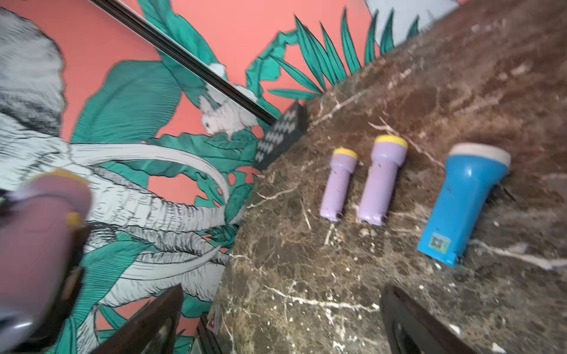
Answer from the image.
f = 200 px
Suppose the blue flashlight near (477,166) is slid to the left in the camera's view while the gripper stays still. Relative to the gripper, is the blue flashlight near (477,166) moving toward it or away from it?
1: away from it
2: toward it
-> 2: toward it
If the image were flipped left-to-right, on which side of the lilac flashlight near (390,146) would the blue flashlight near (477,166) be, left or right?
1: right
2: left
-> 2: left
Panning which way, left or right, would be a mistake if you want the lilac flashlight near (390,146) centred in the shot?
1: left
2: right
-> 1: left
